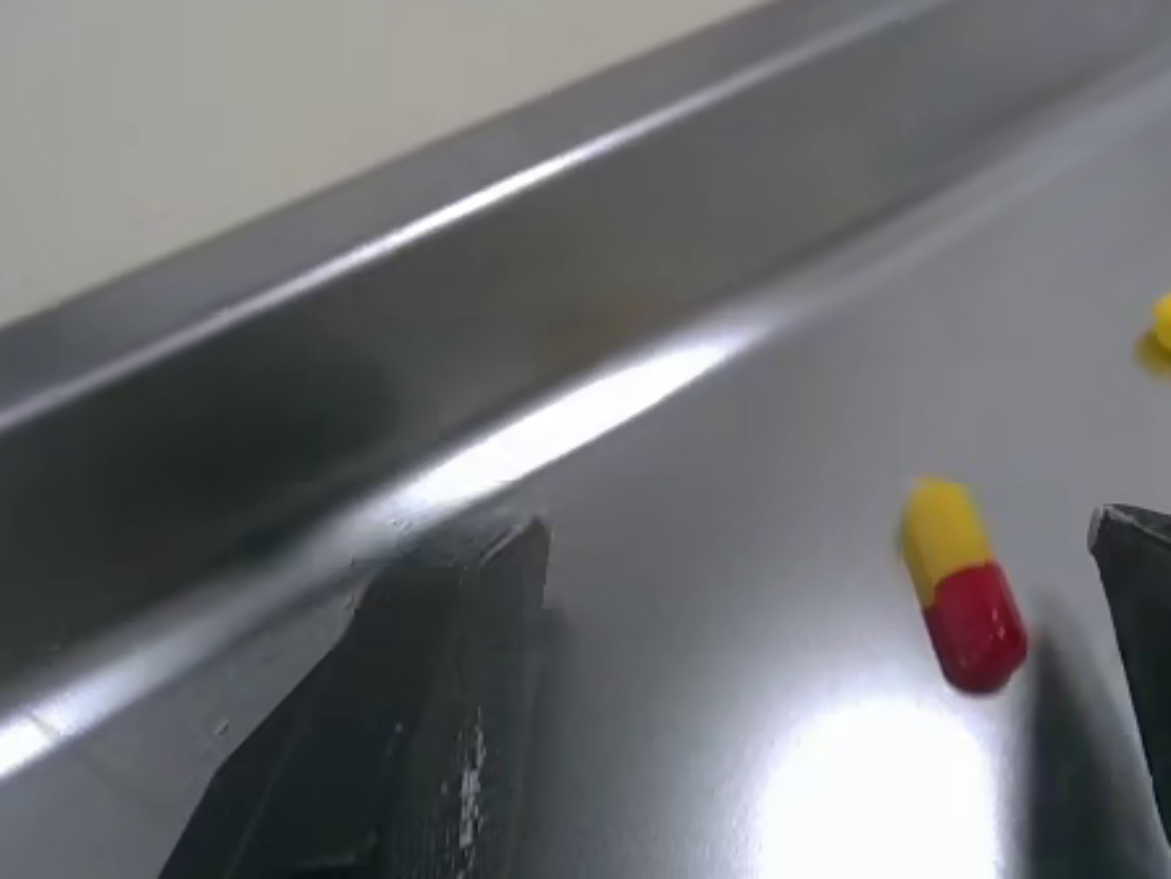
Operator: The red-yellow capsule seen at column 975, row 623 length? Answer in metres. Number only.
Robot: 0.023
